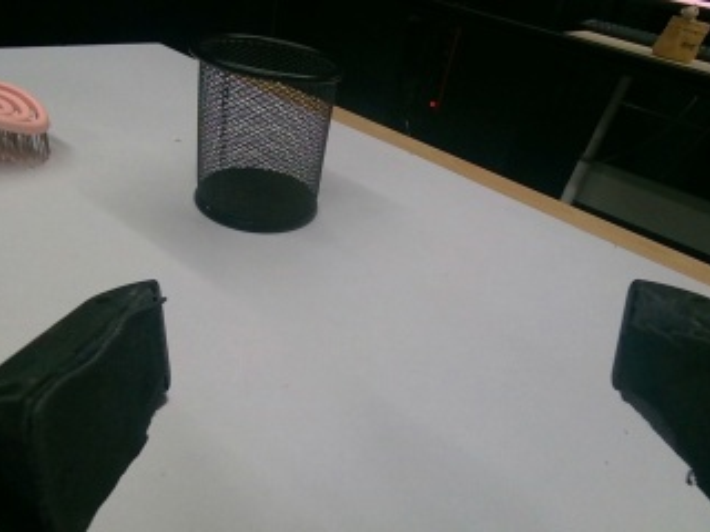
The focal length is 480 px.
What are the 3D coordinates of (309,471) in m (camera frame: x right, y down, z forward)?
(-0.017, 0.076, 0.178)

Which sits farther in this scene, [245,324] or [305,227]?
[305,227]

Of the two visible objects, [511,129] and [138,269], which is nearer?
[138,269]

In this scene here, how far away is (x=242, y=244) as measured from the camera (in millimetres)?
290

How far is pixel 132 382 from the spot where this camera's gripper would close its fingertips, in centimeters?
5.8

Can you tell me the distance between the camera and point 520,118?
159.6cm

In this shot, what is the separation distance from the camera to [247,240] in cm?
29.4

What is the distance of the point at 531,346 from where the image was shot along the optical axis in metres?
0.264

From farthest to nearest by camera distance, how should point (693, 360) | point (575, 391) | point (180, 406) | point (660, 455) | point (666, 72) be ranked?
point (666, 72)
point (575, 391)
point (660, 455)
point (180, 406)
point (693, 360)

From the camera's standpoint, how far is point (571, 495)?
0.192 m

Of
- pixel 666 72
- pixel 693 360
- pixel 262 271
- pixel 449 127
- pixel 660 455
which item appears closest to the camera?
pixel 693 360

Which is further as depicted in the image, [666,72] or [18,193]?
[666,72]

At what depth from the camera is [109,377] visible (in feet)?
0.224

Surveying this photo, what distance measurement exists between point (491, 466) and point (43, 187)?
29.9 cm

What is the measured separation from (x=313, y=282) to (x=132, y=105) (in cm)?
29.1

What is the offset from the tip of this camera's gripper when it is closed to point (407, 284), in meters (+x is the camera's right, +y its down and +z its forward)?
(0.023, 0.005, 0.177)

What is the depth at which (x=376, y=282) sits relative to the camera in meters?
0.285

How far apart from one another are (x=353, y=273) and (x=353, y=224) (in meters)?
0.059

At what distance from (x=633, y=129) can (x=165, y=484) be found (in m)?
1.704

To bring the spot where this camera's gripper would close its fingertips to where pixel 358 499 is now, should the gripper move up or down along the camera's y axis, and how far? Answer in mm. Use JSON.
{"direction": "down", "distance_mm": 78}

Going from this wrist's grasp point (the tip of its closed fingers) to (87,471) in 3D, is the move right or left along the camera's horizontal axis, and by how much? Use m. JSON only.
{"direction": "left", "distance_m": 0.044}

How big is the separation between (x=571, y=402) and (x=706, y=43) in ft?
4.920

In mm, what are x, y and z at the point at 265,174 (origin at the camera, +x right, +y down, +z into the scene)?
(-53, -54, 285)

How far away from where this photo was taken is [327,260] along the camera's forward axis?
0.967 ft

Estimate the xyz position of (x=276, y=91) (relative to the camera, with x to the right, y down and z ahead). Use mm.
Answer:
(-42, -92, 255)

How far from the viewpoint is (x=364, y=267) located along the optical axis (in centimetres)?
29.7

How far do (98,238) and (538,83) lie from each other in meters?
1.573
